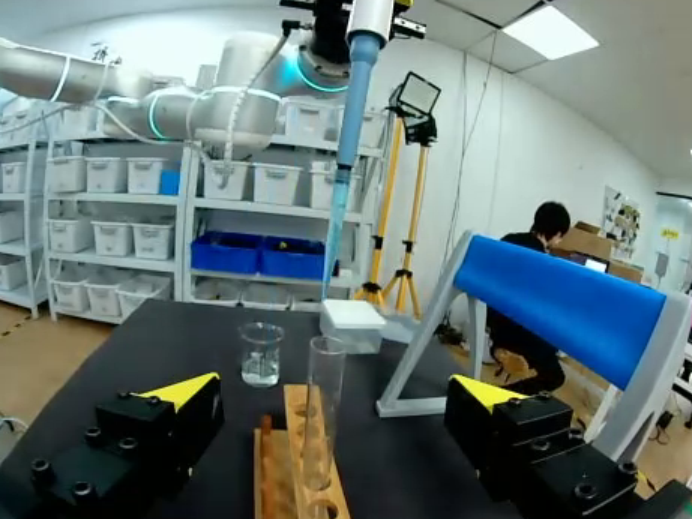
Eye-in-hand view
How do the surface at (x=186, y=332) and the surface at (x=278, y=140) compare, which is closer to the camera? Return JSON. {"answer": "surface at (x=186, y=332)"}
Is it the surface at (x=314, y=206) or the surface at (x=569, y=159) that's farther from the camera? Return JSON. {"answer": "surface at (x=569, y=159)"}
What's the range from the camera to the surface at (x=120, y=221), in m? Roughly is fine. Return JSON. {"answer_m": 2.0}
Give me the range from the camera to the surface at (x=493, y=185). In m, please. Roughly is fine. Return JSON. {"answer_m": 2.7}
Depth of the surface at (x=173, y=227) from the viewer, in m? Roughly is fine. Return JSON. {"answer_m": 1.8}
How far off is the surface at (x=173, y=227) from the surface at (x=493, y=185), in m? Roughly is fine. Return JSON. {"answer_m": 2.6}
